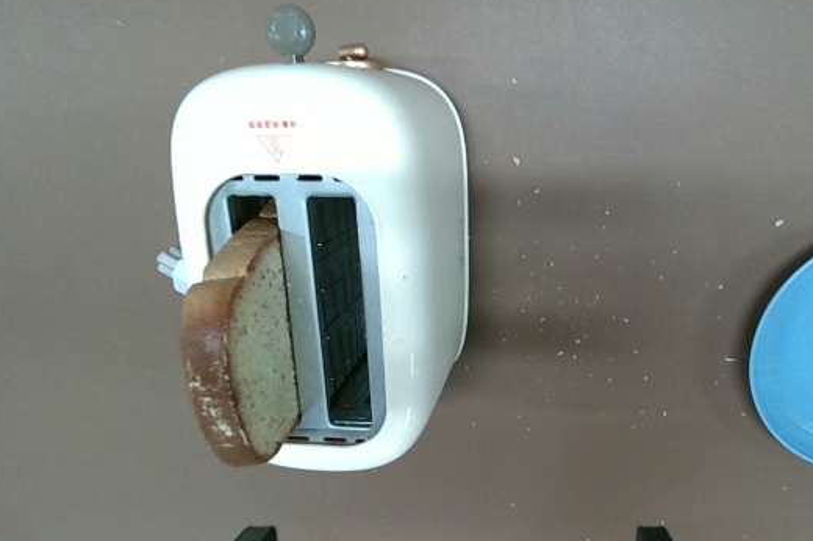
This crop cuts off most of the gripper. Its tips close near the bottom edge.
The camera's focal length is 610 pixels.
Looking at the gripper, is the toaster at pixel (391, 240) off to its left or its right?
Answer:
left
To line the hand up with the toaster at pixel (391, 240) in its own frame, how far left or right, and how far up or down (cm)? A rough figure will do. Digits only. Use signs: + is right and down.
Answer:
-4, -8
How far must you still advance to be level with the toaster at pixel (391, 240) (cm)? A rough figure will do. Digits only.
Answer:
14
